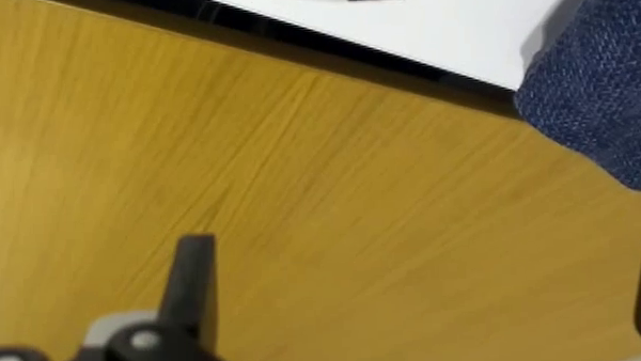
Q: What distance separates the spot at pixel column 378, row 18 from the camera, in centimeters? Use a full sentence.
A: The range from the camera to the spot at pixel column 378, row 18 is 39.7 centimeters.
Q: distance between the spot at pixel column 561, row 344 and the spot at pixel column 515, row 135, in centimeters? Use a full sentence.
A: From the spot at pixel column 561, row 344 to the spot at pixel column 515, row 135 it is 47.5 centimeters.
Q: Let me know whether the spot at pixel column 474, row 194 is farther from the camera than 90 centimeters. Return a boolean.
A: False
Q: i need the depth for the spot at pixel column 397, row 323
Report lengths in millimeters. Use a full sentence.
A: Seen from the camera, the spot at pixel column 397, row 323 lies at a depth of 845 millimeters.
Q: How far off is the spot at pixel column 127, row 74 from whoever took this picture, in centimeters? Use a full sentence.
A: In this image, the depth of the spot at pixel column 127, row 74 is roughly 43.6 centimeters.
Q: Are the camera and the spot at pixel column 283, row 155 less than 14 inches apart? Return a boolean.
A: False
